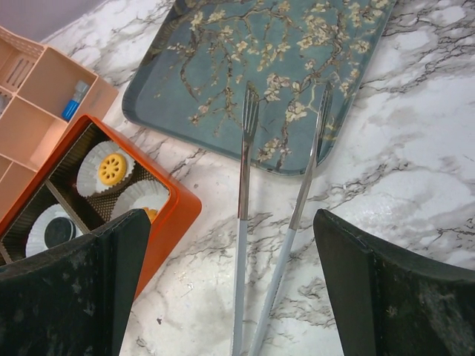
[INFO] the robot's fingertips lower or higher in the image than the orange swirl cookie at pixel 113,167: Lower
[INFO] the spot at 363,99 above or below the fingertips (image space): Above
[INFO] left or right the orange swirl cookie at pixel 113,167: Left
